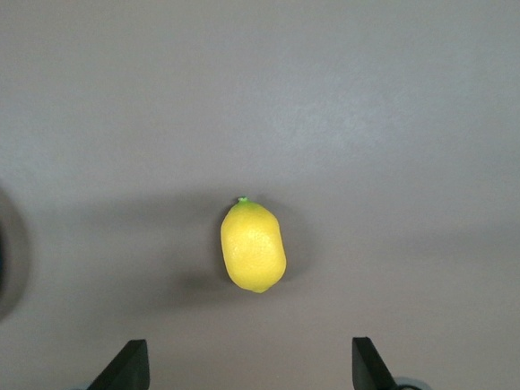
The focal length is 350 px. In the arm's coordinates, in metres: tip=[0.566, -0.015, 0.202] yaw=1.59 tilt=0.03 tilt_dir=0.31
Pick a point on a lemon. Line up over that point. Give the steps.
Lemon: pixel (252, 246)
Going straight down, the gripper lands at: (258, 259)
Error right in the image ≈ -0.006 m
Error up in the image ≈ 0.012 m
Image right, in the arm's axes = (cos(yaw), sin(yaw)) = (cos(1.59), sin(1.59)) = (-0.019, 1.000)
Image up, in the arm's axes = (-sin(yaw), cos(yaw)) = (-1.000, -0.019)
Move = error right × image right + error up × image up = -0.006 × (-0.019, 1.000) + 0.012 × (-1.000, -0.019) = (-0.012, -0.006) m
Target = tip + move = (0.566, -0.015) + (-0.012, -0.006) = (0.554, -0.021) m
Distance to move = √((-0.012)² + (-0.006)²) = 0.013 m
Lined up before the move (within 0.02 m)? 0.013 < 0.02, so yes
